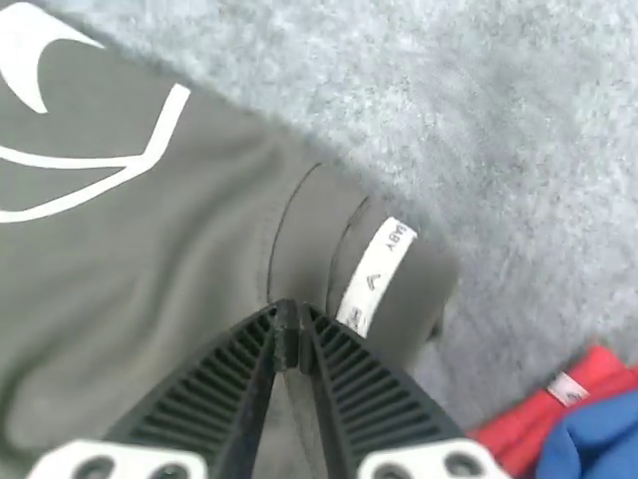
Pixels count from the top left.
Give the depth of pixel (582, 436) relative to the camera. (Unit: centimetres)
16.1
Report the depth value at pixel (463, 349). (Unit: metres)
0.186
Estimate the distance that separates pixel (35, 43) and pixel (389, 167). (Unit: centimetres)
12.3
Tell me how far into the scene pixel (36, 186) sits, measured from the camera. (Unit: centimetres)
13.4
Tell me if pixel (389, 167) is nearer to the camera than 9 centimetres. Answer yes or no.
no
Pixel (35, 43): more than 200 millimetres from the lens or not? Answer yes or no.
no
